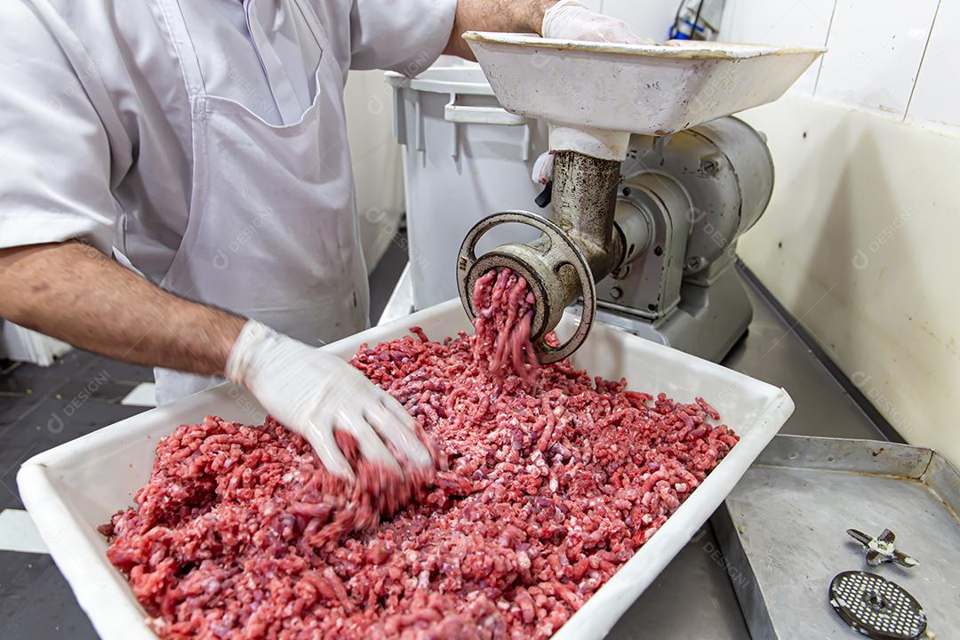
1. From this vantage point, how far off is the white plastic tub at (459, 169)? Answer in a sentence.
The depth of the white plastic tub at (459, 169) is 172 cm.
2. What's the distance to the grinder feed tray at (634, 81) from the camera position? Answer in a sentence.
The distance between the camera and the grinder feed tray at (634, 81) comes out to 95 cm.
